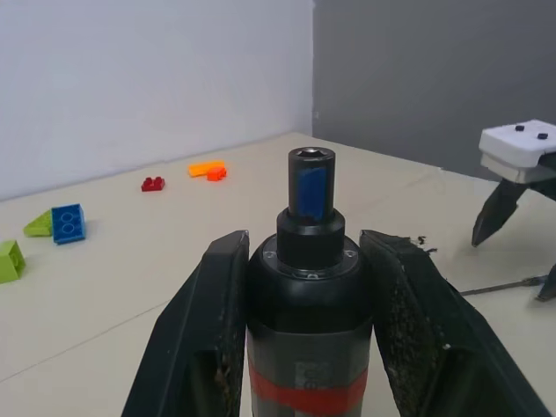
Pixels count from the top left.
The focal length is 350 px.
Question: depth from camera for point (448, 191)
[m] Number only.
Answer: 0.496

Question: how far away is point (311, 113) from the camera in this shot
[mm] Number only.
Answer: 857

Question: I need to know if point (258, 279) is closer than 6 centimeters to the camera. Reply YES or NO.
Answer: NO

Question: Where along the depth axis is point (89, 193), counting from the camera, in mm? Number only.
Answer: 541

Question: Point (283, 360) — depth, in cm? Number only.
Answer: 8.1

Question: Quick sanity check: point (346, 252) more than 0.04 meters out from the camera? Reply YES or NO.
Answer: YES

